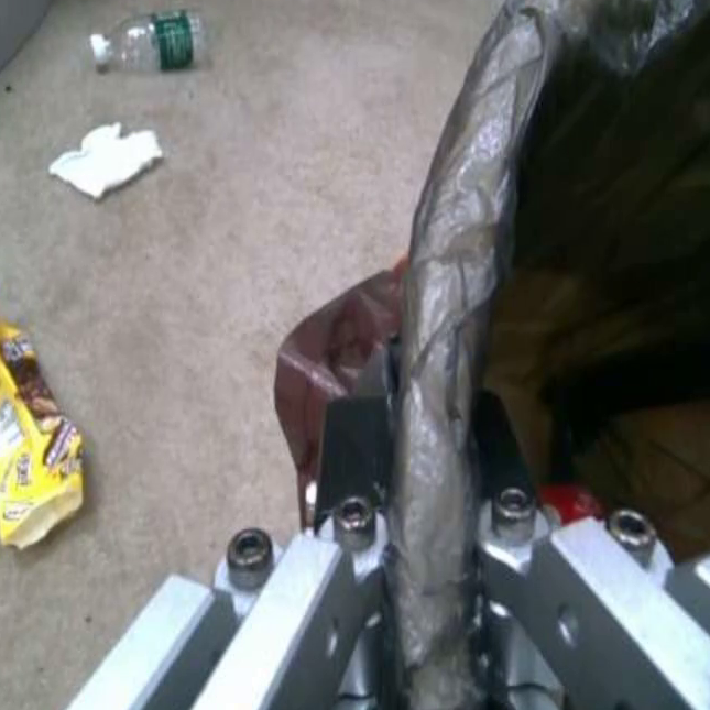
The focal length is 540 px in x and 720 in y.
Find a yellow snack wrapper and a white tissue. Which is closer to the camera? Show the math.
Yellow snack wrapper: at (29, 446), depth ≈ 42.9 cm
White tissue: at (106, 160), depth ≈ 68.0 cm
Compare the depths: 42.9 < 68.0
Closer: yellow snack wrapper
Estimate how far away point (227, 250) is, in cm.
63.2
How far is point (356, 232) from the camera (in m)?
0.68
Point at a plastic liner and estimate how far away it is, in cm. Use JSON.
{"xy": [664, 132], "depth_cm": 14.5}
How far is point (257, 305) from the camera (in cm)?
59.0
